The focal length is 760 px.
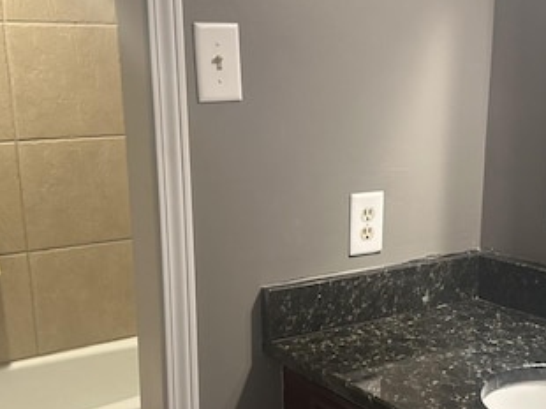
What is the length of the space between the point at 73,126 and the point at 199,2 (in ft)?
5.31

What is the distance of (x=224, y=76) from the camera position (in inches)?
51.3

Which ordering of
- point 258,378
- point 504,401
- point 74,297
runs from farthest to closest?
point 74,297 → point 258,378 → point 504,401

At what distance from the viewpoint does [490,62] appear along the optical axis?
63.7 inches

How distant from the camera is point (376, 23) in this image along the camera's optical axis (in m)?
1.46

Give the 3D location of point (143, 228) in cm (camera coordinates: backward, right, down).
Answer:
(-131, -22, 4)

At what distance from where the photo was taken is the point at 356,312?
148cm

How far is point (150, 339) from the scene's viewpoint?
1343mm

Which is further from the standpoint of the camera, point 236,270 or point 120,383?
point 120,383

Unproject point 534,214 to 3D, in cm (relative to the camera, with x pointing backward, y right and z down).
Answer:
(-156, 54, 2)

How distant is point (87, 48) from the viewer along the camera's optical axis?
2.78 metres

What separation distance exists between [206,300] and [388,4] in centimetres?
65

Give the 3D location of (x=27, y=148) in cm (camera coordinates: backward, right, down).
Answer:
(-269, -84, -18)

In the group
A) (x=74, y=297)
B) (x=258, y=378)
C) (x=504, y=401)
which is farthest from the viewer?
(x=74, y=297)

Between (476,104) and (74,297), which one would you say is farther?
(74,297)

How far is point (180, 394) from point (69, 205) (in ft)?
5.23

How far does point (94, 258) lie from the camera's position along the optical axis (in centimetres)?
287

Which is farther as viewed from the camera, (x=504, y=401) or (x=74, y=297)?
(x=74, y=297)

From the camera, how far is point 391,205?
1531mm

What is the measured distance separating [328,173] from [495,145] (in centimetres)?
42

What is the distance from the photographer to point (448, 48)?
1560 millimetres

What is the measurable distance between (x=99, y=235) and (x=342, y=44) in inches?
66.6

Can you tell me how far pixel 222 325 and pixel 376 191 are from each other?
41cm
